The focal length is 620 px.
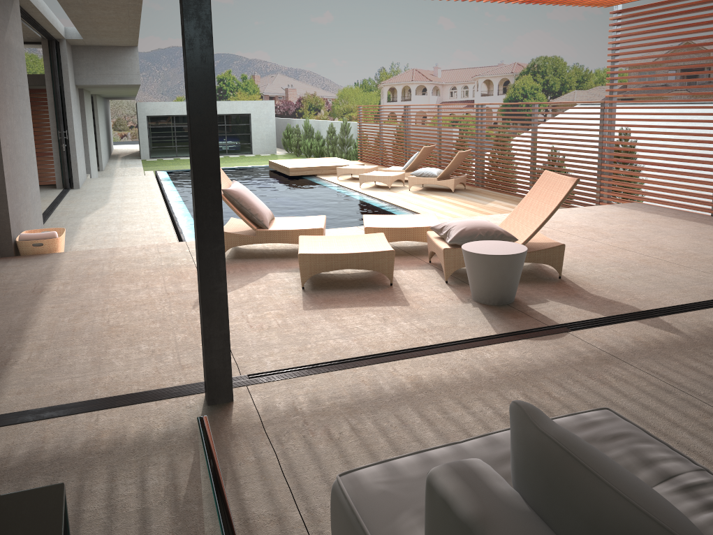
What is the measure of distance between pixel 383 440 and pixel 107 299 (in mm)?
2934

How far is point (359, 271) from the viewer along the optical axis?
5453mm

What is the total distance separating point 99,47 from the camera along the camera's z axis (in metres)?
14.5

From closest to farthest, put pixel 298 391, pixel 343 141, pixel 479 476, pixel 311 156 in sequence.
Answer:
pixel 479 476 → pixel 298 391 → pixel 343 141 → pixel 311 156

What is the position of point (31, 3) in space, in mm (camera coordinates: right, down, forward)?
(-4698, -3805, 8642)

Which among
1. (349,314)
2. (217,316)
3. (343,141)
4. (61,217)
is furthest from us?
(343,141)

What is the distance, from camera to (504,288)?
4.44m

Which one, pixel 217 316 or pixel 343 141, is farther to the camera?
pixel 343 141

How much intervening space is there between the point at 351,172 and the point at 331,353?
11098 millimetres

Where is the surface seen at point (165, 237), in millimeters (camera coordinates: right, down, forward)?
(-2638, -421, 8504)

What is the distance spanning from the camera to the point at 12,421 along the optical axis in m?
2.93

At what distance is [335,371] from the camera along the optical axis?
3.41 meters

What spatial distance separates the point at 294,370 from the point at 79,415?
3.53 feet

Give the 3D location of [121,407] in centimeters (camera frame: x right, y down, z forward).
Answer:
(-114, 67, 305)

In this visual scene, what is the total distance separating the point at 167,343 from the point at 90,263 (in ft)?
8.10

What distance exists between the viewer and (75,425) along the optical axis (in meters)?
2.89

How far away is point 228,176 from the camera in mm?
15846

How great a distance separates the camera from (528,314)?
4.29m

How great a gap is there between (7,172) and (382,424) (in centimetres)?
519

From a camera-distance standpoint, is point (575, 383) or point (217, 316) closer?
point (217, 316)

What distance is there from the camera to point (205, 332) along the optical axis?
2959 millimetres

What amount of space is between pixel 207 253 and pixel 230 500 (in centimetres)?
108
